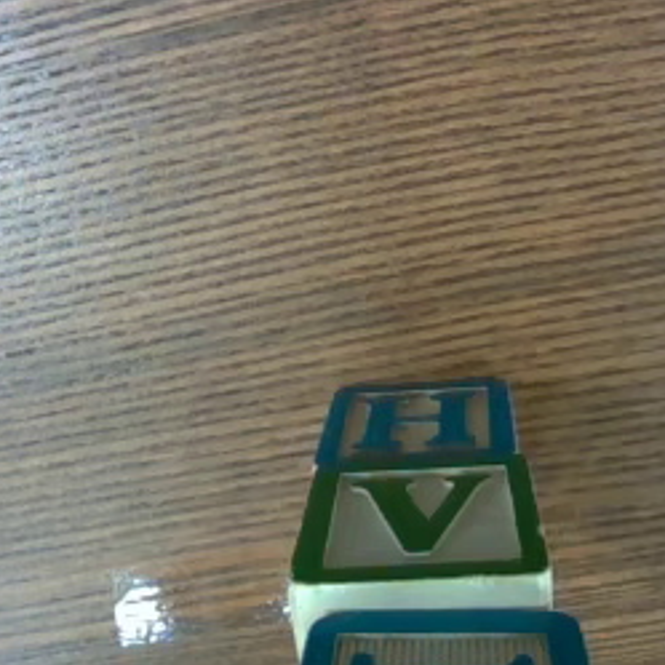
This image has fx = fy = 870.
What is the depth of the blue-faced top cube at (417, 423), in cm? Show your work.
Physical size ≈ 2.8 cm
Endpoints: (327, 429), (511, 417)
Size in pixels = √((511 - 327)² + (429 - 417)²) = 184 px
Depth = focal length × physical size / size in pixels = 870 × 2.8 / 184 = 13.2 cm
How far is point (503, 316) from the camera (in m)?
0.146
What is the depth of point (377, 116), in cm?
13.2
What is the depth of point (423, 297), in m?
0.144
